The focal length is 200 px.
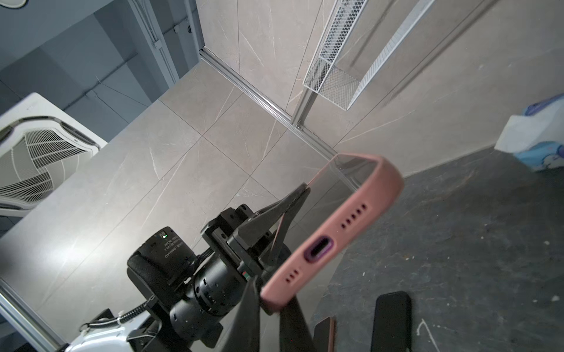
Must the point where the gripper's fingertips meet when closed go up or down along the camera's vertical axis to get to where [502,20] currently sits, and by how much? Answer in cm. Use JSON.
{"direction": "up", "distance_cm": 28.4}

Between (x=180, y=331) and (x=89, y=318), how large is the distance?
65.0cm

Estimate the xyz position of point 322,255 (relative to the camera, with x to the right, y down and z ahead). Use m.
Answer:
(0.018, 0.026, 0.069)

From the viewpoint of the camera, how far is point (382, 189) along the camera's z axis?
0.063 metres

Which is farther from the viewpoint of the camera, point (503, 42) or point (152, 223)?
point (152, 223)

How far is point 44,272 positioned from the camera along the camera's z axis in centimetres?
61.6

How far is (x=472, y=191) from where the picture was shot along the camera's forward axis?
0.391 metres

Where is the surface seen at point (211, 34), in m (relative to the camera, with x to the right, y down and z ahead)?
(-0.235, -0.533, 0.790)

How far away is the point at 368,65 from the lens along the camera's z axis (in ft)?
1.601

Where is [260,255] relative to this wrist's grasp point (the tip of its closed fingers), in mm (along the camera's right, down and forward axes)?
(-8, 18, 88)

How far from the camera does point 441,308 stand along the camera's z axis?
308 millimetres

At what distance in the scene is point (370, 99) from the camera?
1.840 feet

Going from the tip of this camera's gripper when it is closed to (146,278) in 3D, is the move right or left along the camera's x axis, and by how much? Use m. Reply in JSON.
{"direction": "left", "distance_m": 0.126}

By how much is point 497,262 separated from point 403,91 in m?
0.373

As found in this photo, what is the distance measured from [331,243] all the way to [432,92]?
0.555 metres

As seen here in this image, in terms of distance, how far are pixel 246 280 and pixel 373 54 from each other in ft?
1.732

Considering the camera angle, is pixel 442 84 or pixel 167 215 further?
pixel 167 215

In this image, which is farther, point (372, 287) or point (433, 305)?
point (372, 287)

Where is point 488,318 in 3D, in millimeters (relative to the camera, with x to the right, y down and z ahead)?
(281, 171, 254)

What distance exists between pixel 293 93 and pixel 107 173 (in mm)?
735

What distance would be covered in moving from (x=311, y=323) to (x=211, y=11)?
1.017 metres

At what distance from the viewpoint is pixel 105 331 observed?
0.271 meters

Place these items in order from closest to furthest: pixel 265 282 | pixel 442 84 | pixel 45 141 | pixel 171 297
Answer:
pixel 265 282, pixel 171 297, pixel 442 84, pixel 45 141

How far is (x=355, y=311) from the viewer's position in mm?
462

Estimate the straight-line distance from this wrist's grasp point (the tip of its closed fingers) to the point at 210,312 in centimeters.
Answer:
15.0

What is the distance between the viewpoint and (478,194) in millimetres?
377

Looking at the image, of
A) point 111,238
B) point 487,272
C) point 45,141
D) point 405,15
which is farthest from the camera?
point 45,141
